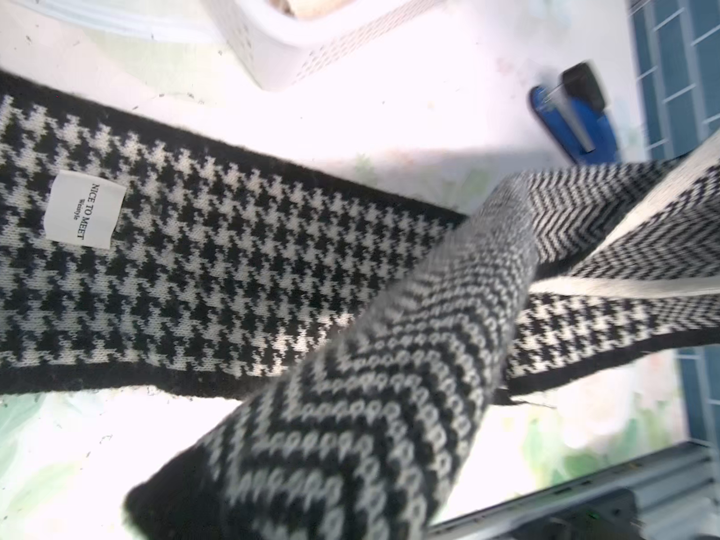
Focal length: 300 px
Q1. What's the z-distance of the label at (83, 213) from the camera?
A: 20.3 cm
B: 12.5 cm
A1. A

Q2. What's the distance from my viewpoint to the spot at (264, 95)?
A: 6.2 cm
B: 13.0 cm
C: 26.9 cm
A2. C

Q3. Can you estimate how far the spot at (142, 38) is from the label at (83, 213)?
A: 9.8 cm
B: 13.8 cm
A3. B

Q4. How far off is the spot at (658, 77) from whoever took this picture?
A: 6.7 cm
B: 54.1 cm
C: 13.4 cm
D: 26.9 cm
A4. B

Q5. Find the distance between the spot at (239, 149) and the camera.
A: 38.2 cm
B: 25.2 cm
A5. B

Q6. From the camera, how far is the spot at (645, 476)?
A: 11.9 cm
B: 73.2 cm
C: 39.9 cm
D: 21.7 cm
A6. C

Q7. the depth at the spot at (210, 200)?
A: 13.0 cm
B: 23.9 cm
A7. B

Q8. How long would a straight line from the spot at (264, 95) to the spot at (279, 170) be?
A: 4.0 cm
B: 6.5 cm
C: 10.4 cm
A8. B

